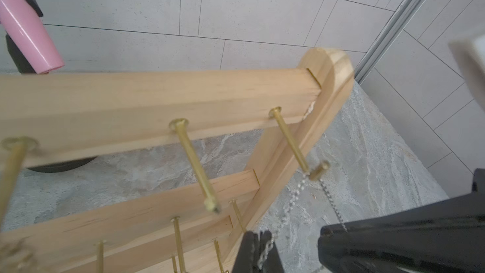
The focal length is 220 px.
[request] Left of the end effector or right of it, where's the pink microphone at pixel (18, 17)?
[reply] Left
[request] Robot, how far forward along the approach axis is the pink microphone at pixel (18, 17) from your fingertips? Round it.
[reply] 13 centimetres
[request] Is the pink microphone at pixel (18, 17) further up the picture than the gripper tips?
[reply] Yes
